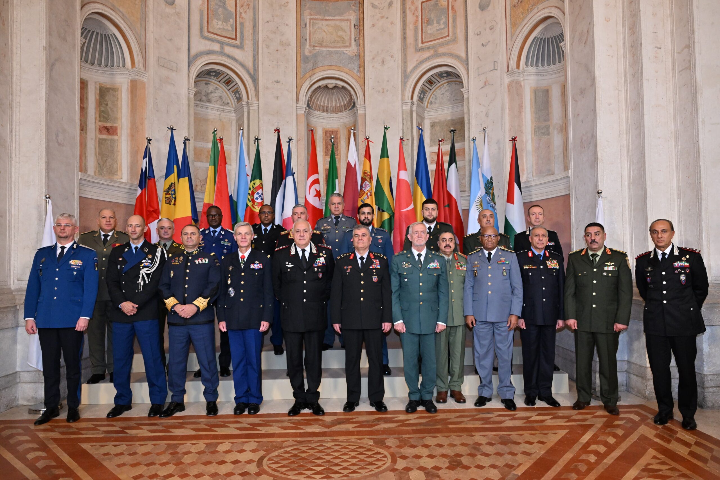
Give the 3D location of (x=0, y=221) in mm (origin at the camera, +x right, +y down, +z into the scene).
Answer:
(-3385, -175, 5074)

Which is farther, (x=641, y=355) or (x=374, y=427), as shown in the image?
(x=641, y=355)

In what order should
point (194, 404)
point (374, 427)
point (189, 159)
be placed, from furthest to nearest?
point (189, 159), point (194, 404), point (374, 427)

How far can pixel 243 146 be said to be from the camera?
7625 millimetres

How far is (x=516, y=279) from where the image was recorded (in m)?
4.77

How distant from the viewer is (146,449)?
3758 millimetres

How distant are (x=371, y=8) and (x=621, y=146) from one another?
5511 mm

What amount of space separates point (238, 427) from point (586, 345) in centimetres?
302

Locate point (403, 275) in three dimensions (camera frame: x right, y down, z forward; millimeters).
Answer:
(384, 309, 4727)

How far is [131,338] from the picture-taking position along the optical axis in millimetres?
4645

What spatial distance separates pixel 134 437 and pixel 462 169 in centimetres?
695

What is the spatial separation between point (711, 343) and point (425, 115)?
6307mm

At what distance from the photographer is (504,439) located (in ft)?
12.7

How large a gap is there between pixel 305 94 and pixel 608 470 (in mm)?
7721

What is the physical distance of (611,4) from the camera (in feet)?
19.4

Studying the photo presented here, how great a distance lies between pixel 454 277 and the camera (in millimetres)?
4887

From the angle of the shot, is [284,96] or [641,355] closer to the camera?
[641,355]

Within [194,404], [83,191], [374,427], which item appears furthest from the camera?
[83,191]

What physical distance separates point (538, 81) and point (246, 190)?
15.6ft

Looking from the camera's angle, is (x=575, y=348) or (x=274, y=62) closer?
(x=575, y=348)

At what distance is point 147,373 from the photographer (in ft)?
15.2

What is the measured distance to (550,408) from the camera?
4656 millimetres

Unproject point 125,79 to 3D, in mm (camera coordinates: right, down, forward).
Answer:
(-3503, -2393, 8039)
